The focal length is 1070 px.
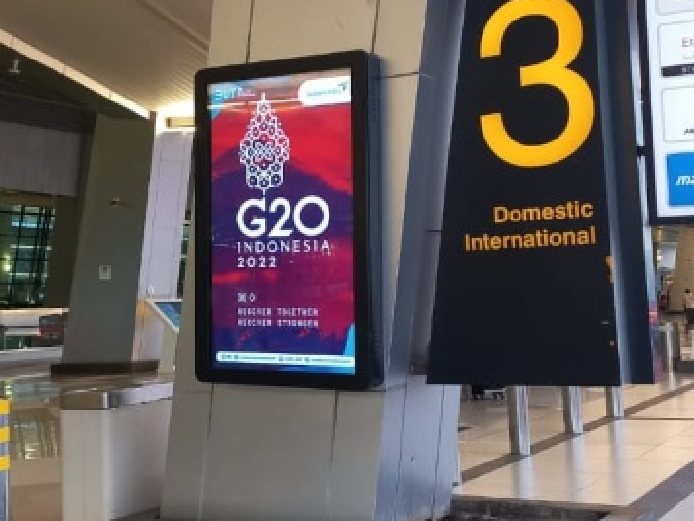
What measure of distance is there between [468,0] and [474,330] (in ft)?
4.88

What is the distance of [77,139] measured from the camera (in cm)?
2438

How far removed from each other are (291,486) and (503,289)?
139cm

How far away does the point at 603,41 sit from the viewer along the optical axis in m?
4.62

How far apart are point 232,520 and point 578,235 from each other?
2.15 m

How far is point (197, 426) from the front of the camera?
5.42 m

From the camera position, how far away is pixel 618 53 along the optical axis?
4.66 metres

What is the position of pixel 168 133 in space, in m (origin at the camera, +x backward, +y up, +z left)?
(-22.15, 2.67, 3.76)

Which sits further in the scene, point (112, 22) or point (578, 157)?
point (112, 22)

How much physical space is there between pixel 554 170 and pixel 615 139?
276 mm

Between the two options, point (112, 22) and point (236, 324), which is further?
point (112, 22)

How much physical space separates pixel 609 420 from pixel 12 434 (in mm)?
6772

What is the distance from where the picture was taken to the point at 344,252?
16.5 ft

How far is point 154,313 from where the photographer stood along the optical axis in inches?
866

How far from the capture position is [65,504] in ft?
19.1

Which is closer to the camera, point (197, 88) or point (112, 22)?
point (197, 88)

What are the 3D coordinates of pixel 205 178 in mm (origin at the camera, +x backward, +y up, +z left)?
(-5382, 417, 722)

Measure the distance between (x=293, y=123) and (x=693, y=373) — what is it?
17.3 meters

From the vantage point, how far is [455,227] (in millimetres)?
4923

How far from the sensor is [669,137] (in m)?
4.28

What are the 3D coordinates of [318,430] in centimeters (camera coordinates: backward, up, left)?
(-513, -80, 14)
